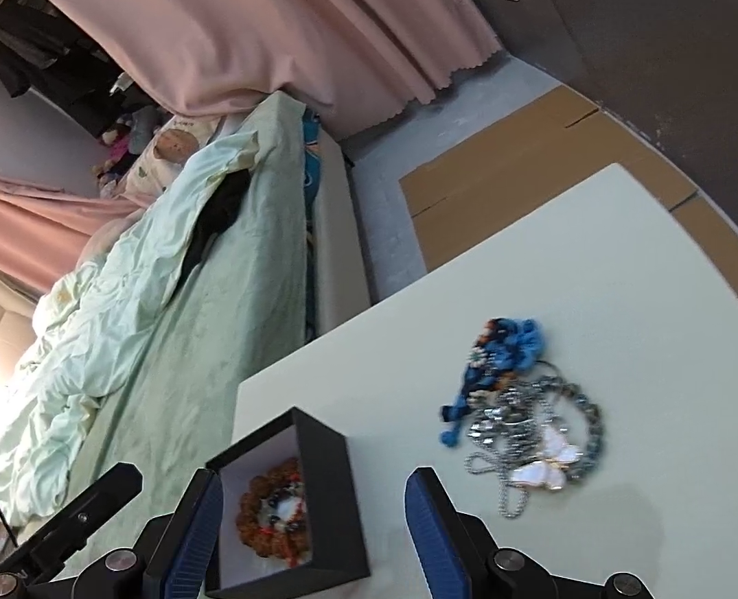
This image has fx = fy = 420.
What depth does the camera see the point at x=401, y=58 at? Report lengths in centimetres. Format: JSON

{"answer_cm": 138.3}

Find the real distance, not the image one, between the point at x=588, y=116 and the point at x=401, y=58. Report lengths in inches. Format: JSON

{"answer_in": 28.0}

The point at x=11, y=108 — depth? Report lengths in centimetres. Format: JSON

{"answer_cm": 160.7}

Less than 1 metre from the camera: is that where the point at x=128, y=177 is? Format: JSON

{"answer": false}

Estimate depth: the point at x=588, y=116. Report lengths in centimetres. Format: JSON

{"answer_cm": 100.2}

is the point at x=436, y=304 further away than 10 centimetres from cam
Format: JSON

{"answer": true}

